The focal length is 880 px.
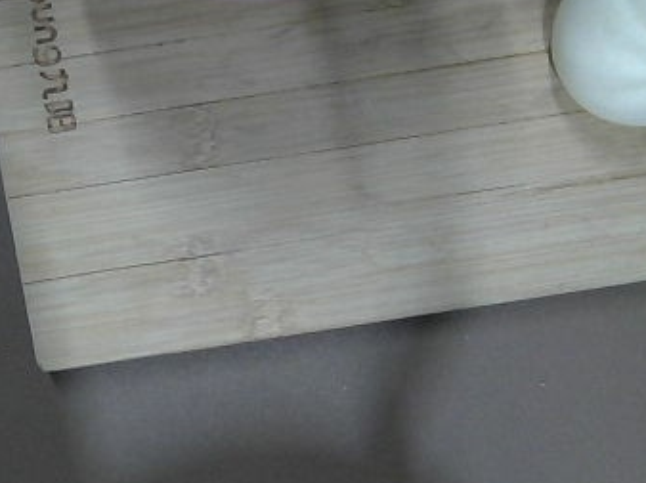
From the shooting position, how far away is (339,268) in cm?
31.8

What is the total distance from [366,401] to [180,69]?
14.3 cm

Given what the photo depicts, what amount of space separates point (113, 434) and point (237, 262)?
8.5cm

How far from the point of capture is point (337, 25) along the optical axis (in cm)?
30.6

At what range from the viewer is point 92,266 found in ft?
1.004

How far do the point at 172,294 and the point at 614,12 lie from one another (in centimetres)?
17.1

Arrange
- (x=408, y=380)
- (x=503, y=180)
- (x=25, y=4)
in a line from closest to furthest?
(x=25, y=4) < (x=503, y=180) < (x=408, y=380)

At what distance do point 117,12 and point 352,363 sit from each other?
15.5 centimetres

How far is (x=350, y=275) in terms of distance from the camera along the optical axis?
0.319 meters

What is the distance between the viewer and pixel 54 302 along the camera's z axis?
306 mm

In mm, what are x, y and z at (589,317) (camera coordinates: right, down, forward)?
(99, 29, 348)

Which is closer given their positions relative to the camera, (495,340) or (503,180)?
(503,180)

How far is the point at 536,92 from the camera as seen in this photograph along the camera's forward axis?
1.044 feet

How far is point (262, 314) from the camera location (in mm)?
316

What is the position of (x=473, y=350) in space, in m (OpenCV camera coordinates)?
(0.056, 0.041, 0.344)

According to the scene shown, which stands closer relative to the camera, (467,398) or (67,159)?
(67,159)

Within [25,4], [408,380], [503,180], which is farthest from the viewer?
[408,380]

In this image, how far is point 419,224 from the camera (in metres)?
0.319

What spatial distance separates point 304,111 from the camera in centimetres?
30.8

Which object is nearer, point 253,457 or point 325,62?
point 325,62

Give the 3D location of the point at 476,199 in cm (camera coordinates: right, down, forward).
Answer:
(5.4, -1.5, 32.1)

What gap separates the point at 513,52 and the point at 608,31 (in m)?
0.036

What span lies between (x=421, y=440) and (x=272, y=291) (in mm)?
86
